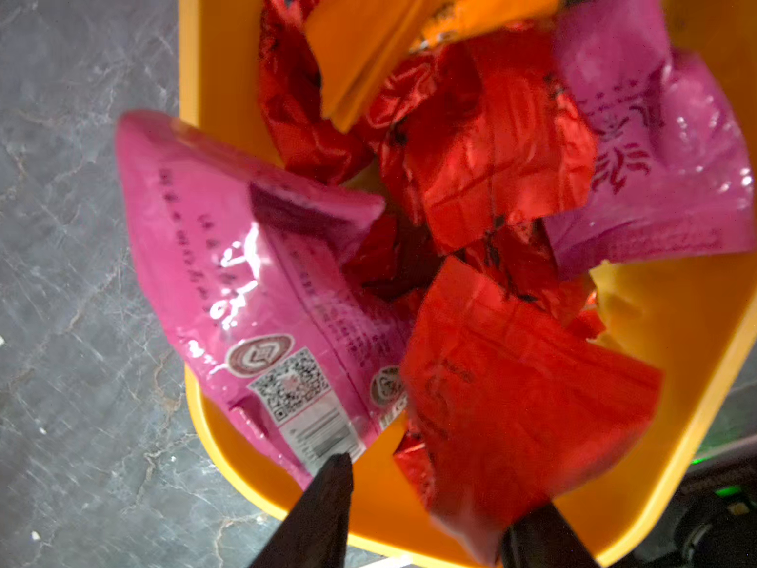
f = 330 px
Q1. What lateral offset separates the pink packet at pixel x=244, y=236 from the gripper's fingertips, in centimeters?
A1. 3.6 centimeters left

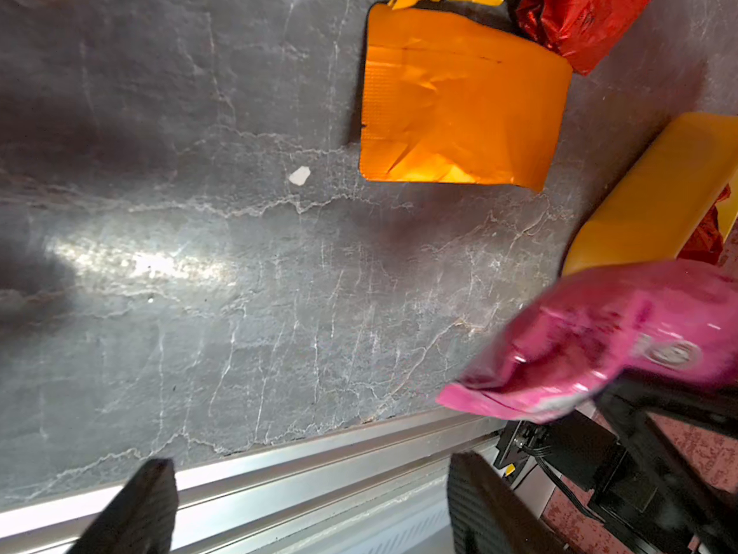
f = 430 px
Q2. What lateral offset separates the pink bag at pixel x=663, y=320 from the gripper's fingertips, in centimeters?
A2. 11.4 centimeters right

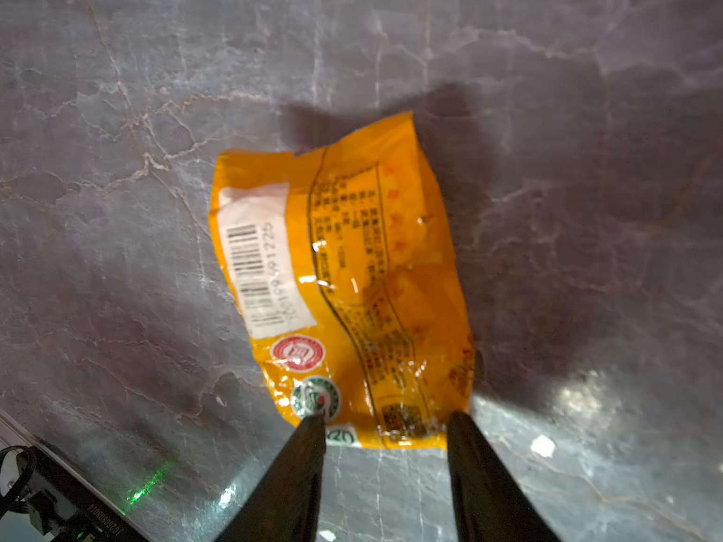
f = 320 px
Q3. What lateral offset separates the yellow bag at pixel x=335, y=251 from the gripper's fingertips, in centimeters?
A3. 1.2 centimeters left

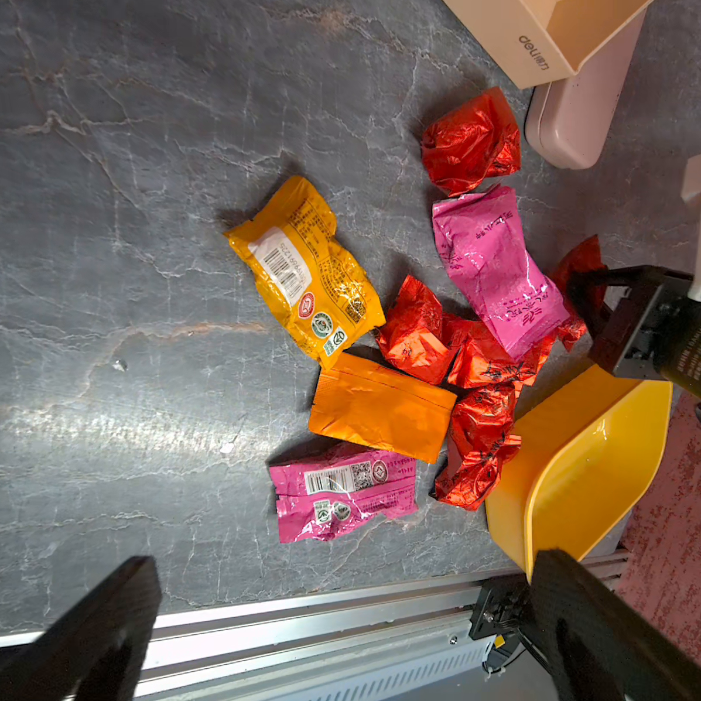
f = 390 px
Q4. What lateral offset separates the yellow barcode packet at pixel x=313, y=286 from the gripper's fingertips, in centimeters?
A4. 1.8 centimeters left

